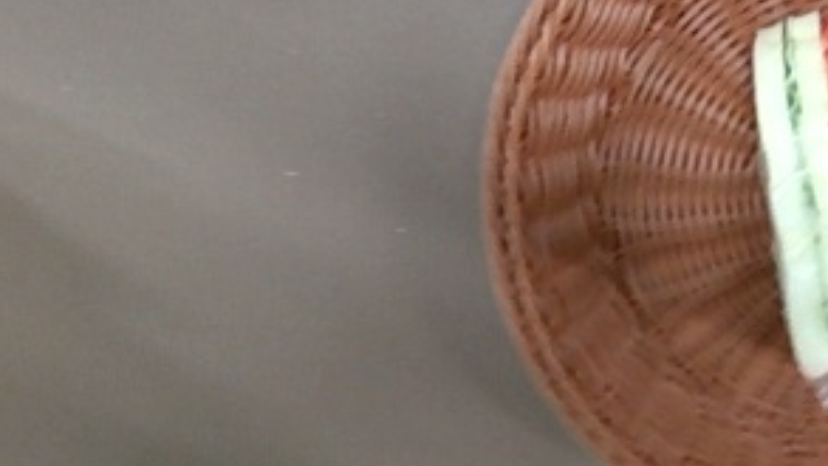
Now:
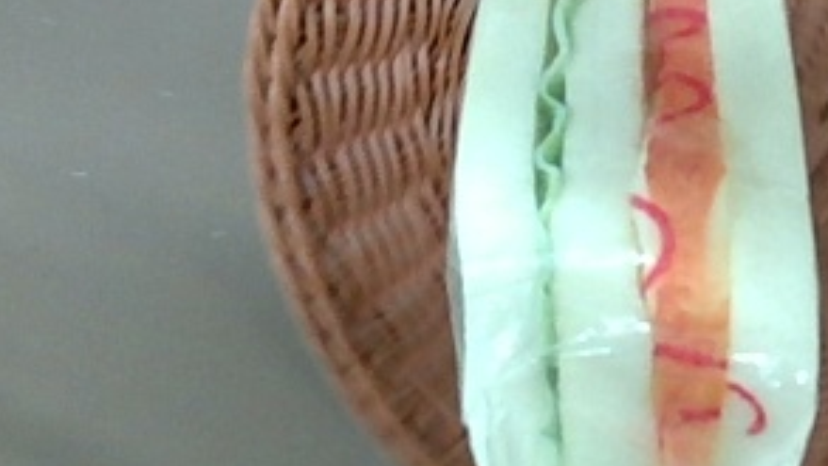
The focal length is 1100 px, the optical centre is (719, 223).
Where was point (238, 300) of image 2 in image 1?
[407, 286]
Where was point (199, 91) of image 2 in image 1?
[408, 115]
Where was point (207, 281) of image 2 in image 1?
[384, 268]
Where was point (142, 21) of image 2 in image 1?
[373, 57]
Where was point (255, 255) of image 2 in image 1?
[429, 249]
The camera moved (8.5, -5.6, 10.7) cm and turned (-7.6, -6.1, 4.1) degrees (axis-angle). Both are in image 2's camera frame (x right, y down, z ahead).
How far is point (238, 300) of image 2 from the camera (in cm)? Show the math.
In image 1: (407, 286)
Lens distortion: small
Corrected for the turn = (407, 286) rotated by (7.6, 6.1, -4.1) degrees = (530, 158)
Shift in x = 530 − 238 = 292 px
Pixels from centre = 530 − 719 = -189 px
Depth = (focal length × move right − pixels from centre × move ahead) / shift = (1100 × 8.5 − (-189) × 10.7) / 292 = (9350 − (-2022.3)) / 292 = 11372.3 / 292 = 38.9 cm
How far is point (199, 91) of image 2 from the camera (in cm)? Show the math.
In image 1: (408, 115)
Lens distortion: small
Corrected for the turn = (408, 115) rotated by (7.6, 6.1, -4.1) degrees = (514, -12)
Shift in x = 514 − 199 = 315 px
Pixels from centre = 514 − 719 = -205 px
Depth = (focal length × move right − pixels from centre × move ahead) / shift = (1100 × 8.5 − (-205) × 10.7) / 315 = (9350 − (-2193.5)) / 315 = 11543.5 / 315 = 36.6 cm
